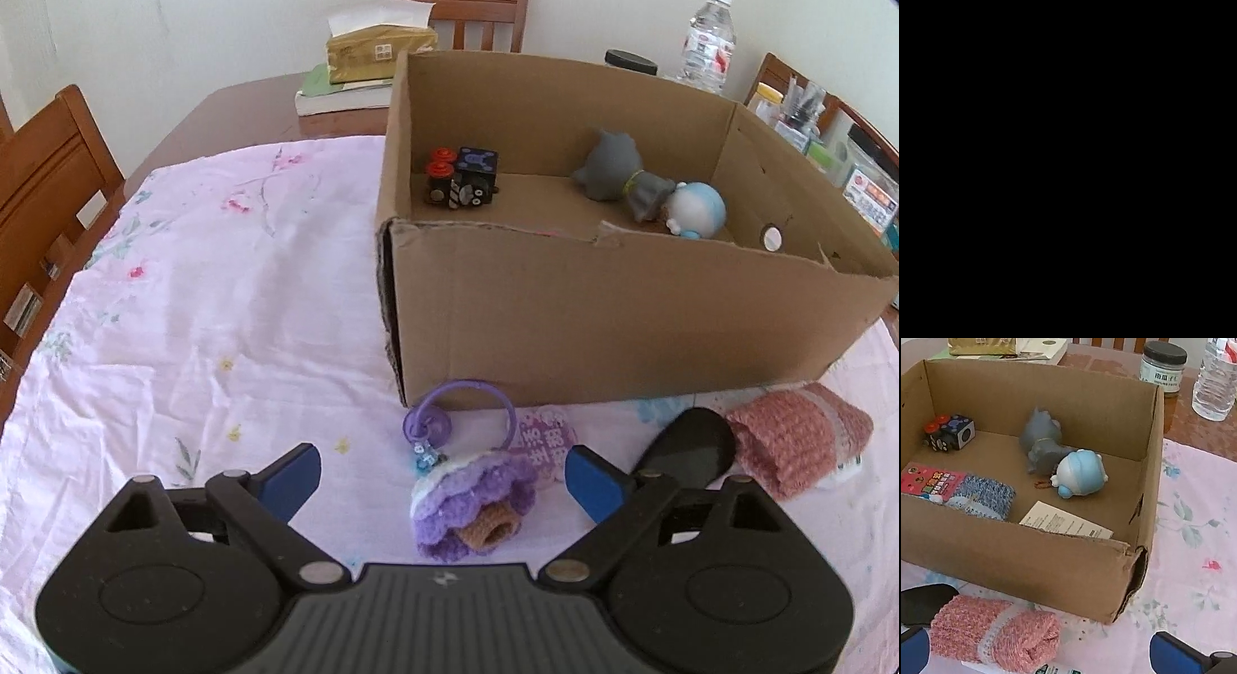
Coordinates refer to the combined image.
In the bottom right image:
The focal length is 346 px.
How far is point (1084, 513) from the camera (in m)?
0.34
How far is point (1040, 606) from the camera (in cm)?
27.9
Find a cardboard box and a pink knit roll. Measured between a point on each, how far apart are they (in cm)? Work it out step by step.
Cardboard box: pixel (979, 541), depth: about 22.4 cm
Pink knit roll: pixel (997, 633), depth: about 21.5 cm
Gap across the image: about 6.1 cm
Depth gap = 22.4 - 21.5 = 0.9 cm
Straight-line distance = sqrt(gap across the image^2 + depth gap^2) = sqrt(6.1^2 + 0.9^2) = 6.2 cm
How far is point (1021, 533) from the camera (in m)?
0.20
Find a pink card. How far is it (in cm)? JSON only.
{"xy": [928, 481], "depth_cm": 35.5}
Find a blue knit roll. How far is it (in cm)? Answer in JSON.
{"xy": [986, 497], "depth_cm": 30.3}
